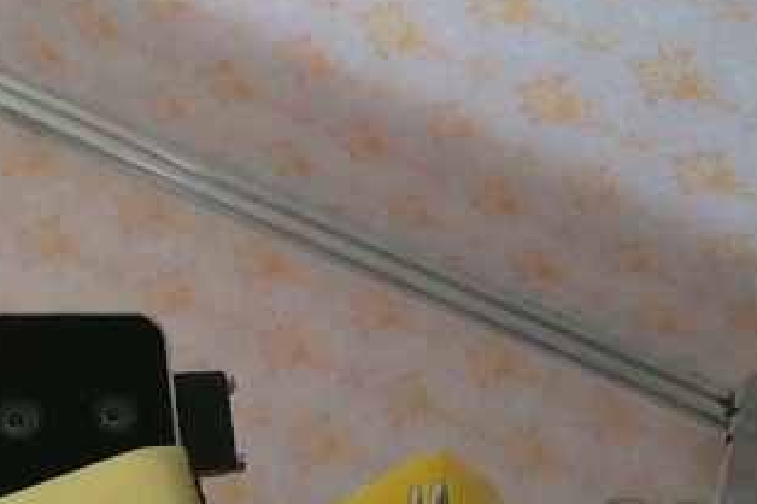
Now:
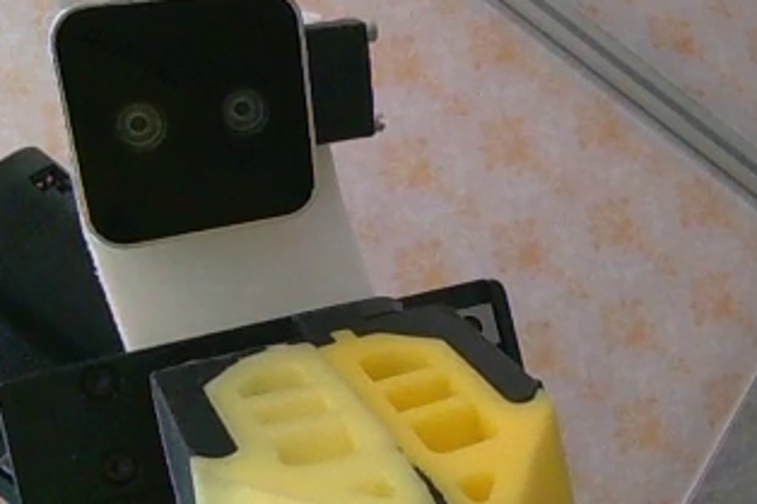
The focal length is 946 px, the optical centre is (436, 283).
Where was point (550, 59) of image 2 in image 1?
[431, 312]
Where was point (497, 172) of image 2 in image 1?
[405, 429]
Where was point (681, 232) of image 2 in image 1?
[596, 445]
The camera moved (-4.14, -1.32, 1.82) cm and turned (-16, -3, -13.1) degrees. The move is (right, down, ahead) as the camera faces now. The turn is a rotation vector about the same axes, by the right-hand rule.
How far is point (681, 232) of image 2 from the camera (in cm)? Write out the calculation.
Match in image 1: (596, 445)
Lens distortion: small
Corrected for the turn = (596, 445) rotated by (16, 3, 13.1) degrees = (634, 219)
Disparity in x = 634 − 681 = -47 px
Pixels from centre = 634 − 436 = 198 px
Depth = (focal length × move right − pixels from centre × move ahead) / disparity = (946 × (-4.14) − 198 × 1.82) / (-47) = (-3916.44 − 360.36) / (-47) = -4276.8 / (-47) = 91.0 cm
